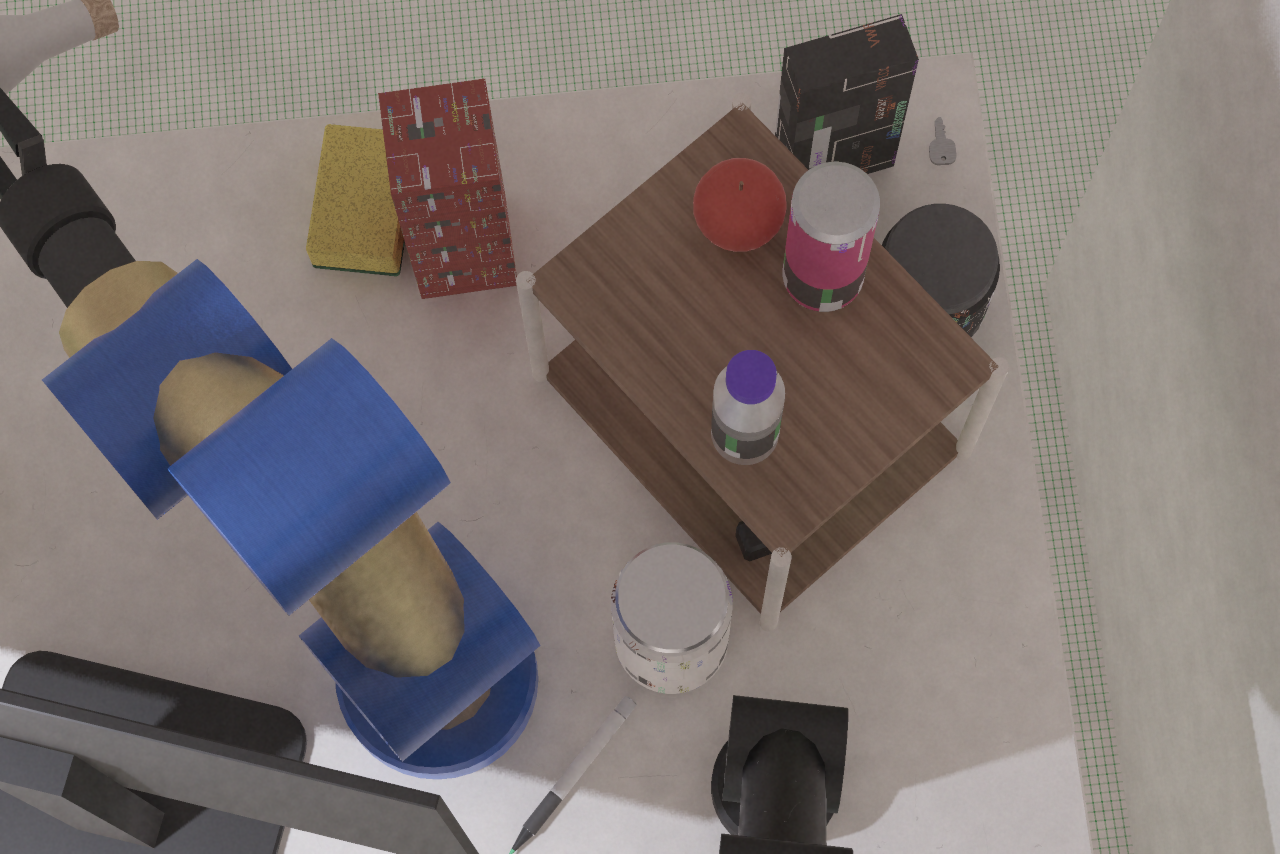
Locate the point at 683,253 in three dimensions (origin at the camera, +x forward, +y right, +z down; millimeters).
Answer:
(1604, 28, -113)

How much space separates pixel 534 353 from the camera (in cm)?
173.0

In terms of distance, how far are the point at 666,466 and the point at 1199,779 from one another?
21.97 inches

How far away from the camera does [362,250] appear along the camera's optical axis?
70.35 inches

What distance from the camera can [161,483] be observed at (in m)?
1.42

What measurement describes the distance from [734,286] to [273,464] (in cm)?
39.6

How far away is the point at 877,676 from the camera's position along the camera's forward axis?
173.3cm

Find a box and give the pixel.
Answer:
[448,187]

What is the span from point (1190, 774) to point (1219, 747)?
11.5 cm

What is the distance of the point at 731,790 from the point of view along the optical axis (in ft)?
5.02

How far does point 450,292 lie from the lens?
71.22 inches

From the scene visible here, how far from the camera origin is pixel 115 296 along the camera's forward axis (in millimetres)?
1450

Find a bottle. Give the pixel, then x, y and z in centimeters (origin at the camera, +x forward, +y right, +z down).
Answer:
[747, 408], at (146.5, 6.4, -1.1)

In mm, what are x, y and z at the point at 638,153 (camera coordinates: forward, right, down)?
(1845, -1, -206)

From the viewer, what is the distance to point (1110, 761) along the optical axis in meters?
2.31

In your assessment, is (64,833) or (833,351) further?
(64,833)

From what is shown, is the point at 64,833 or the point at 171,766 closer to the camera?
the point at 171,766

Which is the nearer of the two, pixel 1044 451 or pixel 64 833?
pixel 64 833

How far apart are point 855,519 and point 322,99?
985mm
